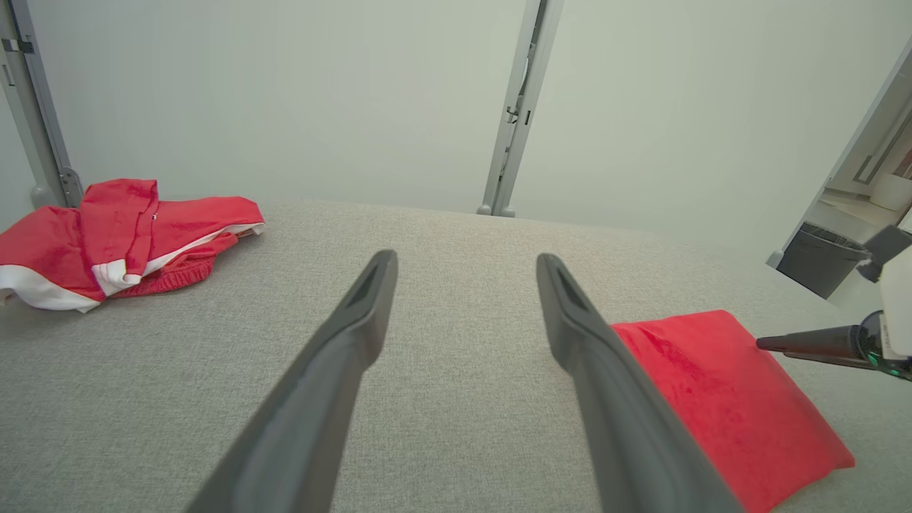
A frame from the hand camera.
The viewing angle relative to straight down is 56 degrees.
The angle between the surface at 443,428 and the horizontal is 0 degrees.
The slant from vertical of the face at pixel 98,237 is 81 degrees.
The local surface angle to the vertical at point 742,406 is 79 degrees.
